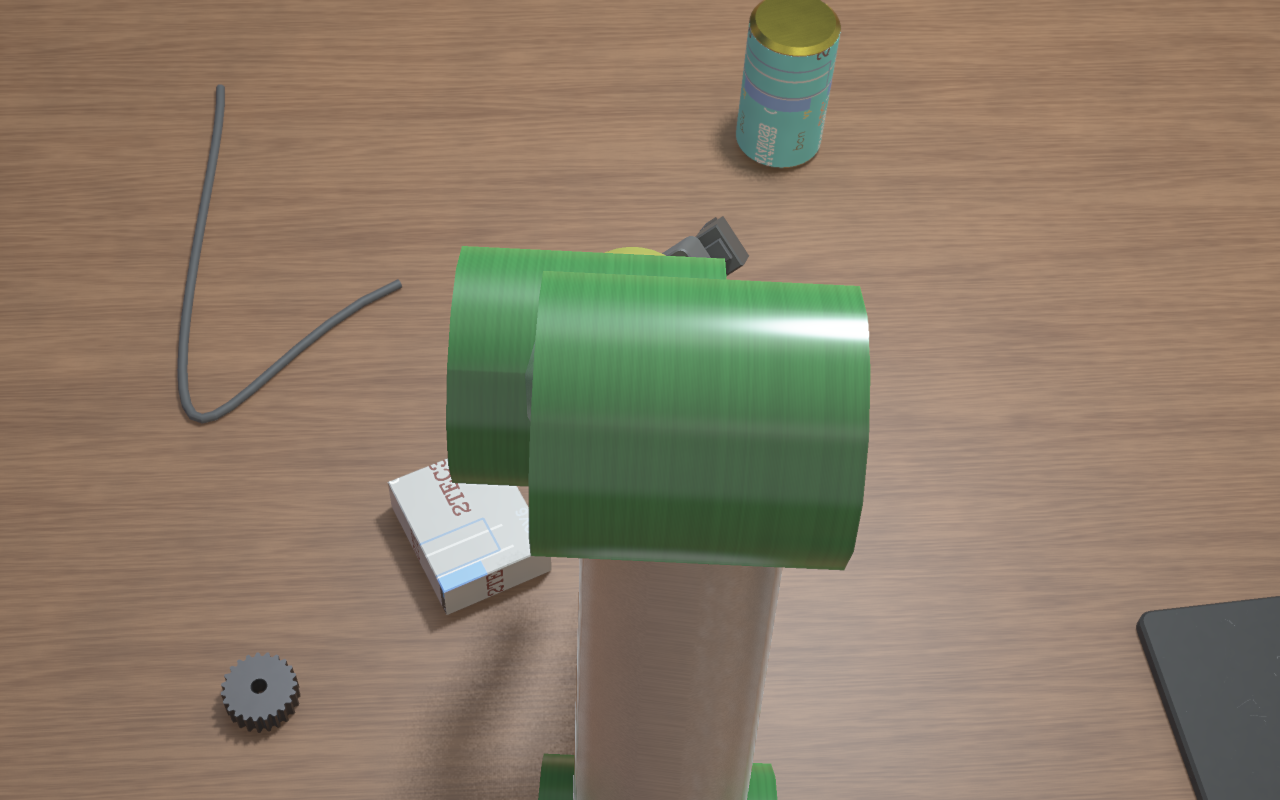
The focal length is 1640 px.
How far does the camera sit from the spot at pixel (1197, 462)? -> Around 1.114 metres.
Quick one: depth of the box located at (465, 535)? -> The depth is 1.024 metres.
How far off is the gear located at (266, 702) from whoever took this picture? -> Its depth is about 0.968 metres.
does the can located at (786, 81) exceed 2 metres in distance from the camera
(Y/N) -> N.
For this image, determine the depth of the spot at pixel (191, 596). -> The camera is 1.026 metres from the spot at pixel (191, 596).
Camera distance of the spot at pixel (681, 391)? -> Approximately 0.508 metres.
